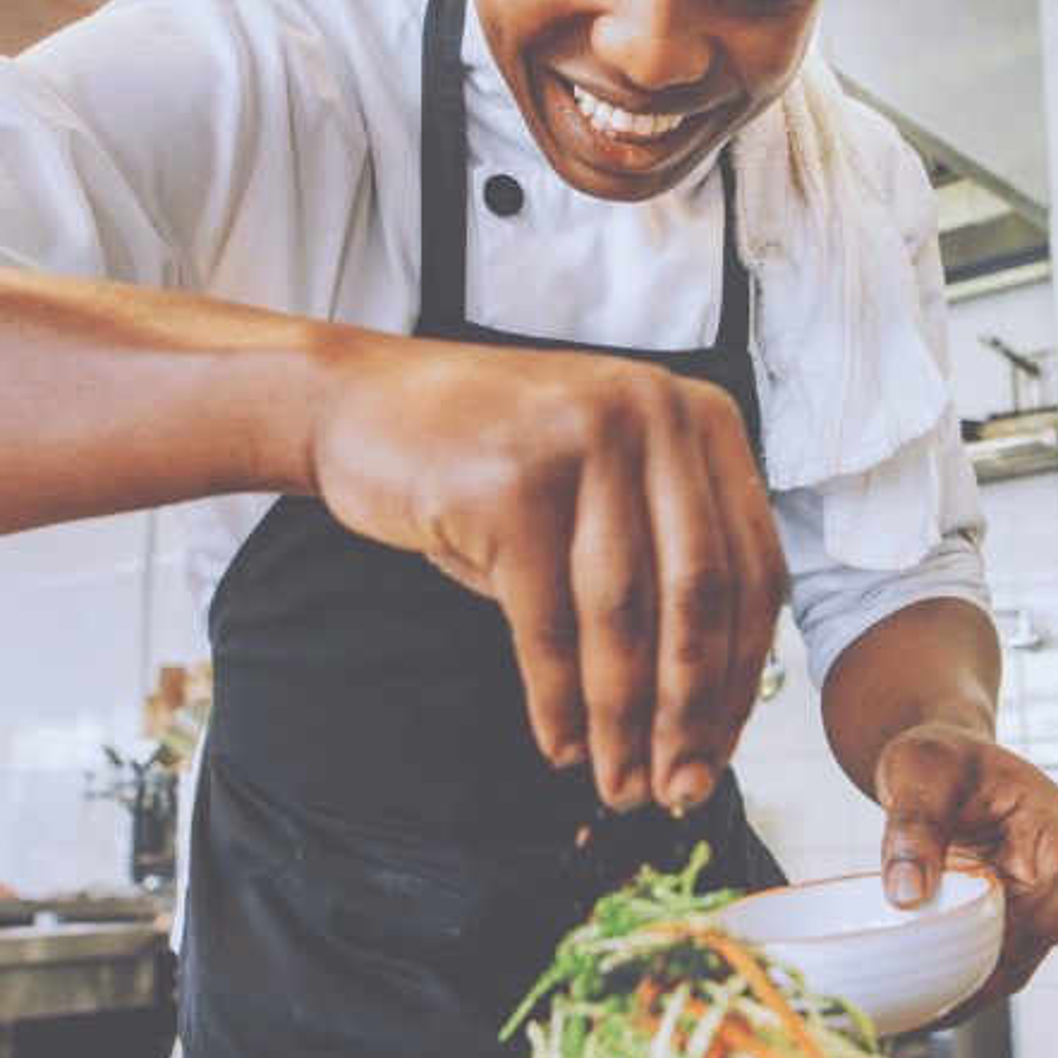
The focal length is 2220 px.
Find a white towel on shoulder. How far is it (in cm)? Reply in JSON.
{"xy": [838, 331], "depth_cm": 135.2}
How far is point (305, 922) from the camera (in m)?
1.198
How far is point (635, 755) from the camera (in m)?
0.827
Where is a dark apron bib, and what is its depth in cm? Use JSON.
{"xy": [393, 764], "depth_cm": 122.1}
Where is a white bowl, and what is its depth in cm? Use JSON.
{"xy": [879, 941], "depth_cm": 94.0}
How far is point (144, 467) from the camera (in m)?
0.854
